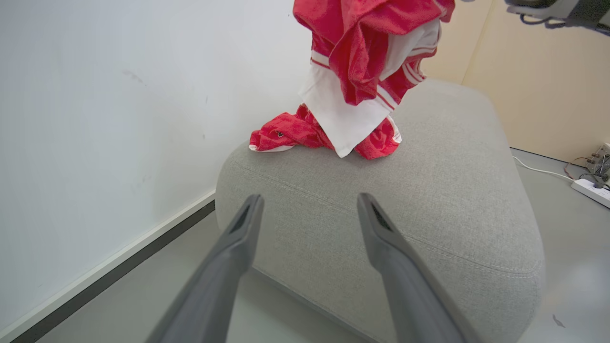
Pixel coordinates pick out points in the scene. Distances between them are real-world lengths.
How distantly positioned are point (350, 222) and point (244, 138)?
0.58 m

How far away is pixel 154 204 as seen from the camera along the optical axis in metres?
0.58

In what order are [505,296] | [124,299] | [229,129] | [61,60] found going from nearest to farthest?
[505,296] < [61,60] < [124,299] < [229,129]

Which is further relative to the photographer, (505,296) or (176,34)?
(176,34)

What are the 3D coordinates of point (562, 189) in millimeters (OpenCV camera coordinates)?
(1265, 39, 1083)

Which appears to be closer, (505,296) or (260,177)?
(505,296)

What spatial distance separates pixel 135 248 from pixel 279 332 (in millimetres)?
406

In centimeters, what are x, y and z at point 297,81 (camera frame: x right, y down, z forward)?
(-3.6, -41.6, 95.4)

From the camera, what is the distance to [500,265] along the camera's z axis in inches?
11.20

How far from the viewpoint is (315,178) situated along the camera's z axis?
0.38 meters

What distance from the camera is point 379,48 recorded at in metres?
0.24

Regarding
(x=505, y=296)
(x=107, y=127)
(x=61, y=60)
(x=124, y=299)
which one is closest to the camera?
(x=505, y=296)

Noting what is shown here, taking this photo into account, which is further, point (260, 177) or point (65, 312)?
point (65, 312)

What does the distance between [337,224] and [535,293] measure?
0.26 m

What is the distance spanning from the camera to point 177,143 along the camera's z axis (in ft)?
1.92

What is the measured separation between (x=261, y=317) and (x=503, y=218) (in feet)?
1.62

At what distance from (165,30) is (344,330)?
2.451ft

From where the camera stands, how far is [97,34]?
37.4cm

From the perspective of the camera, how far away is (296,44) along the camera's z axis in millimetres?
860

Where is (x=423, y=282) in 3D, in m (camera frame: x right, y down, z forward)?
(0.033, 0.028, 0.064)

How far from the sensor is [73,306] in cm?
47.1

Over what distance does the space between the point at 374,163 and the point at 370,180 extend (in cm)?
4.1

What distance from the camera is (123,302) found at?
0.51 metres
